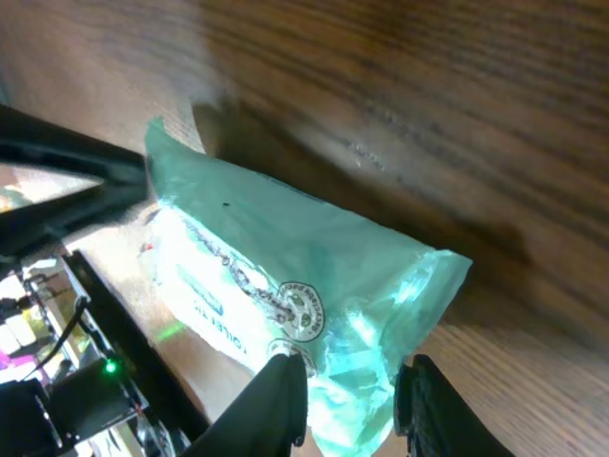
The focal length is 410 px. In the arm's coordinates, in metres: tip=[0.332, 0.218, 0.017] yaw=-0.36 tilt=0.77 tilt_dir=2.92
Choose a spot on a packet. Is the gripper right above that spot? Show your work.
Packet: at (286, 255)
Going straight down, the gripper lands at: (354, 368)
Offset right in the image ≈ -0.025 m
Offset up in the image ≈ 0.019 m
Image right, in the arm's axes = (cos(yaw), sin(yaw)) = (cos(-0.36), sin(-0.36)) = (0.936, -0.352)
Image up, in the arm's axes = (-sin(yaw), cos(yaw)) = (0.352, 0.936)
Move = offset right × image right + offset up × image up = -0.025 × (0.936, -0.352) + 0.019 × (0.352, 0.936) = (-0.017, 0.027) m
Goal = tip + move = (0.332, 0.218) + (-0.017, 0.027) = (0.315, 0.245) m
Length of the move = √((-0.017)² + 0.027²) = 0.032 m
Lined up (within 0.02 m)? 0.032 ≥ 0.02, so no
